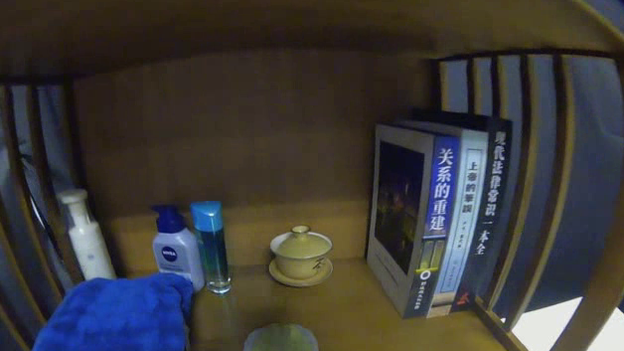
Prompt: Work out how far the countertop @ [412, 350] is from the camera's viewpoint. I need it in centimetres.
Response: Its depth is about 29.3cm.

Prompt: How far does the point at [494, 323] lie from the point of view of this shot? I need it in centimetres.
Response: About 31.0cm from the camera.

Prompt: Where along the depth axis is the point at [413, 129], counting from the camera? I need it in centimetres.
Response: Depth: 34.7cm.

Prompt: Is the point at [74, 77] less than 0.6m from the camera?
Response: Yes.

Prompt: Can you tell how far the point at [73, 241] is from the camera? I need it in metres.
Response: The point at [73, 241] sits about 0.333m away.

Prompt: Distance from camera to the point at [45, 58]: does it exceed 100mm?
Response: Yes.

